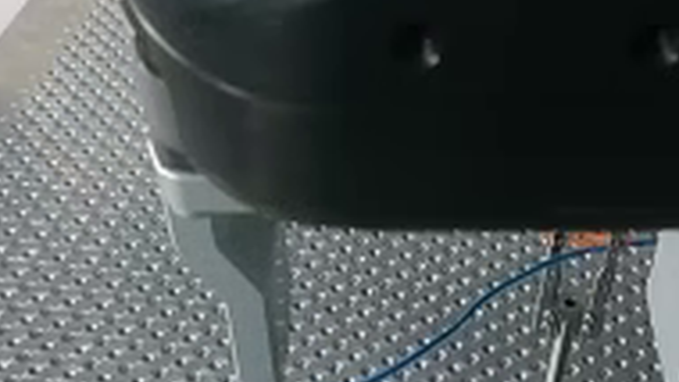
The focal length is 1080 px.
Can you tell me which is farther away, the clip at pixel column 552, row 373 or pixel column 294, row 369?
pixel column 294, row 369

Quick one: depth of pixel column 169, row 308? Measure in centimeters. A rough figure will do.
67 centimeters

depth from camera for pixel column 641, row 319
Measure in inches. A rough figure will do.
26 inches

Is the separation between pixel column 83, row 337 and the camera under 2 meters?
yep

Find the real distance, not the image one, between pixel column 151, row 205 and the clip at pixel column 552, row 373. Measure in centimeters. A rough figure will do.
34 centimeters

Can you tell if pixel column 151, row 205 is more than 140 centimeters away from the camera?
nope

